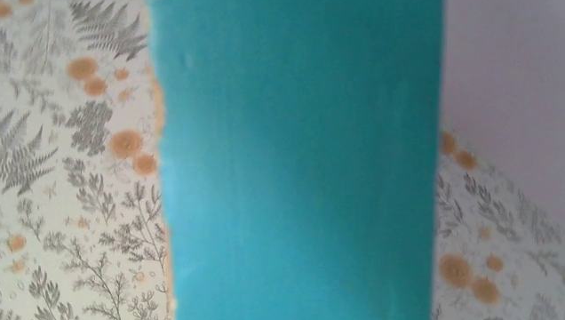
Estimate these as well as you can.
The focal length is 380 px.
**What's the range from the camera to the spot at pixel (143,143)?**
approximately 0.50 m

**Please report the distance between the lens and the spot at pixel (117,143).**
approximately 0.50 m

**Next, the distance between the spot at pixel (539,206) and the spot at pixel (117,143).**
approximately 0.57 m

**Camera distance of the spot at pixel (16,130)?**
approximately 0.50 m

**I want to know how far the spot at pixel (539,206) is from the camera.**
approximately 0.50 m

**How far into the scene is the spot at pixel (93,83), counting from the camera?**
approximately 0.54 m

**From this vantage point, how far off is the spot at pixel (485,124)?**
approximately 0.50 m

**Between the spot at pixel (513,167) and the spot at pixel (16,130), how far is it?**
approximately 0.66 m

